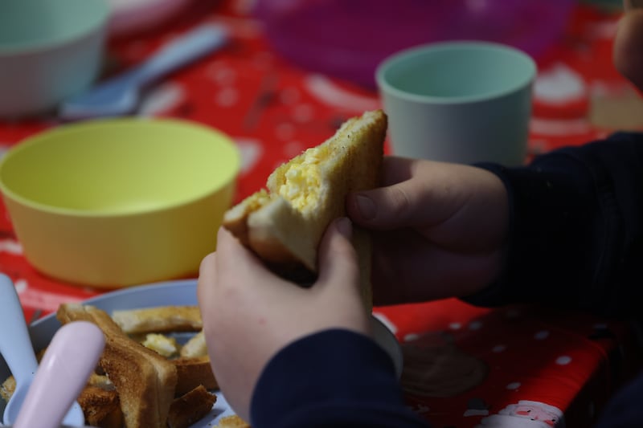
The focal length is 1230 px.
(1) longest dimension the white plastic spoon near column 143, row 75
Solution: 134 mm.
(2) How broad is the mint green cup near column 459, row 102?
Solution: 83 mm.
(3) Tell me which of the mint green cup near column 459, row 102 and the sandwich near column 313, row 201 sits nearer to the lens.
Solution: The sandwich.
